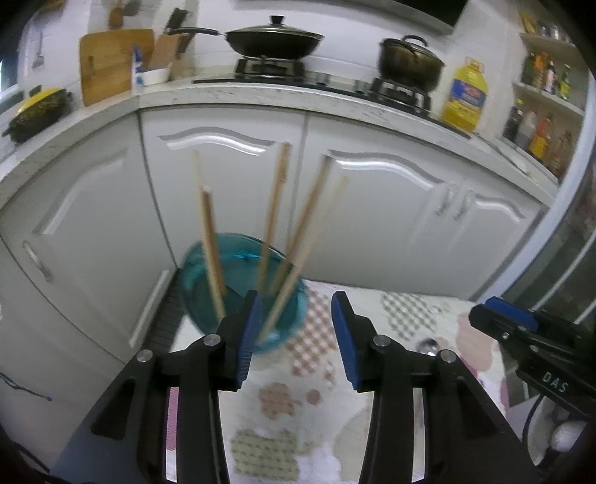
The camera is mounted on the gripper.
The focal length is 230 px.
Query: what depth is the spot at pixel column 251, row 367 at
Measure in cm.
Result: 26.4 cm from the camera.
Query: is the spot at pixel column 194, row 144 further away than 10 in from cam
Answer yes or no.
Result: Yes.
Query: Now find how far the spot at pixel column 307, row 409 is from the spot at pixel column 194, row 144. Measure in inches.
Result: Somewhere around 23.6 in.
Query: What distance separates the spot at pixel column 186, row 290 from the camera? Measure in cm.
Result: Roughly 18.9 cm.
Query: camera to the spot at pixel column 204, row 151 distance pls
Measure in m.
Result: Close to 0.518 m.
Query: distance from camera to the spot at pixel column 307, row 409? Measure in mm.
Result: 230 mm.
